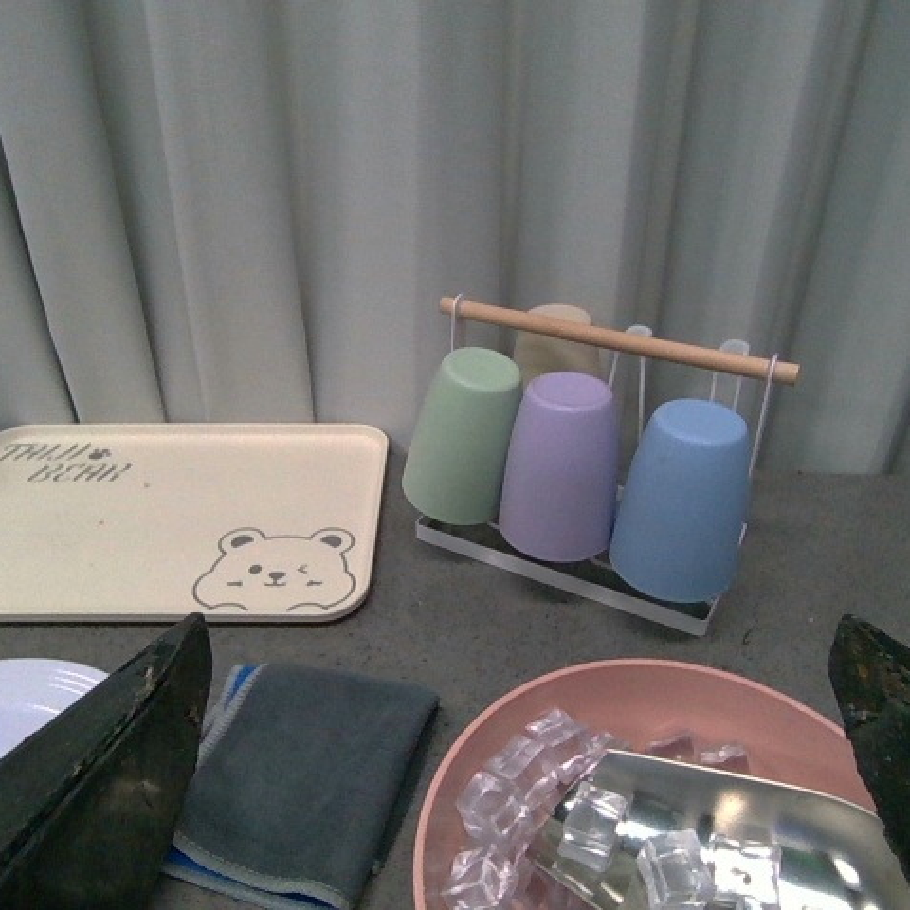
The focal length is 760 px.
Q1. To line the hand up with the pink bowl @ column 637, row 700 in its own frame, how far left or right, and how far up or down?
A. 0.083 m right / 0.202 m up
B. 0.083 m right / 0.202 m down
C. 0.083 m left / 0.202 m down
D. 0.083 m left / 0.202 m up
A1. B. 0.083 m right / 0.202 m down

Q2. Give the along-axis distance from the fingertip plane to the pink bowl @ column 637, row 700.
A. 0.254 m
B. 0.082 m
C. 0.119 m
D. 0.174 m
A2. D. 0.174 m

